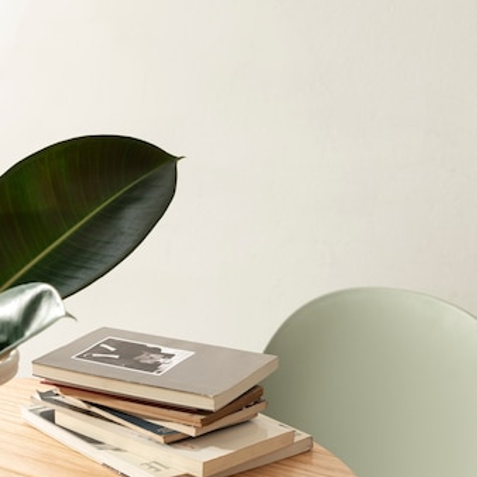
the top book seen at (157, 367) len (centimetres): 22
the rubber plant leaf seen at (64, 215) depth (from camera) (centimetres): 135
